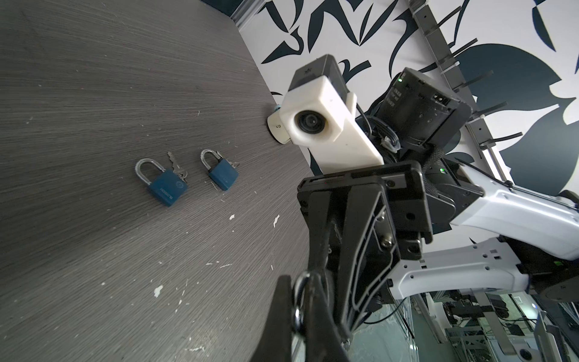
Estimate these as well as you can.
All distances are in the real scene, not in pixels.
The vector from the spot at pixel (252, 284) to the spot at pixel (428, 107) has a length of 322mm.
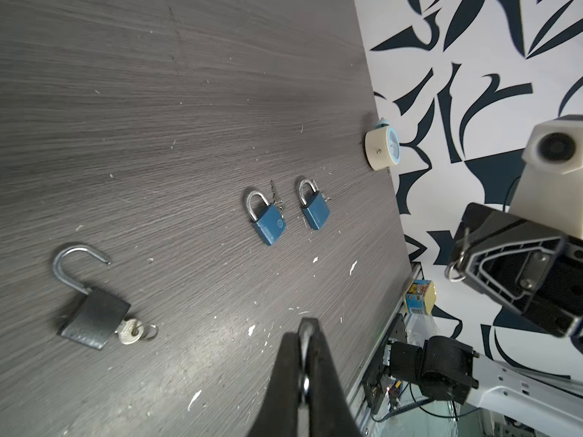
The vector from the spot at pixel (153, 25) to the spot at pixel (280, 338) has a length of 344mm.
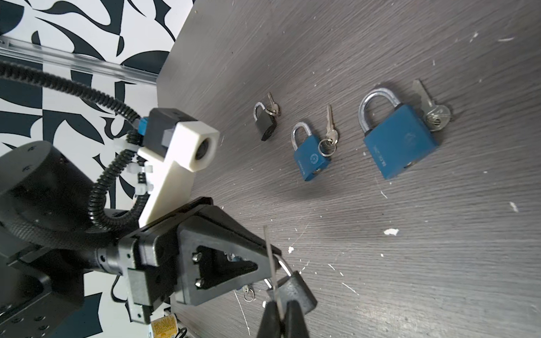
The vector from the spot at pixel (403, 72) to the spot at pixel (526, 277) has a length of 155mm.
